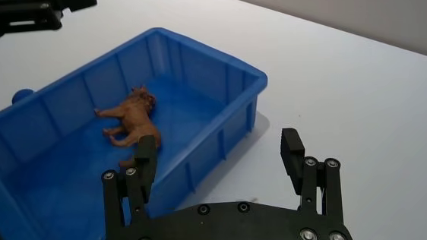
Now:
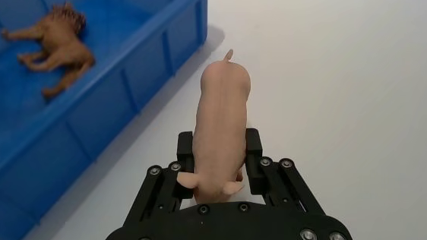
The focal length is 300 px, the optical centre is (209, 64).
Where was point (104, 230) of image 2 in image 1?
out of view
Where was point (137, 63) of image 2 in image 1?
[198, 154]
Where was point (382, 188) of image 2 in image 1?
out of view
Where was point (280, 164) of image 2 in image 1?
on the gripper
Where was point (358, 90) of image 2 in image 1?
[392, 193]
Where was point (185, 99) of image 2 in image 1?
[233, 183]
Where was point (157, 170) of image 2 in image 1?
on the gripper
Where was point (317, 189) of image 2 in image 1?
out of view
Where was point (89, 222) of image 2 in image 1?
out of view
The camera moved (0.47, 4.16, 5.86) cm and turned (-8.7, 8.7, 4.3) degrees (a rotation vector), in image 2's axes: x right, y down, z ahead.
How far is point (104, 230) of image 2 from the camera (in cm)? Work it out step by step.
In image 1: out of view, so can't triangulate
Estimated depth ≈ 18.2 cm
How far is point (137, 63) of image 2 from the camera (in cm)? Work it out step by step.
In image 1: (198, 154)
Lens distortion: small
Without the rotation = (198, 154) rotated by (8.7, -8.7, -4.3) degrees = (158, 109)
Parallax in y = 109 - 63 = 46 px
Pixels from centre = 109 - 64 = 45 px
Depth = (focal length × move down - pixels from centre × move ahead) / parallax = (300 × 4.16 - 45 × 5.86) / 46 = (1248 - 263.7) / 46 = 984.3 / 46 = 21.4 cm
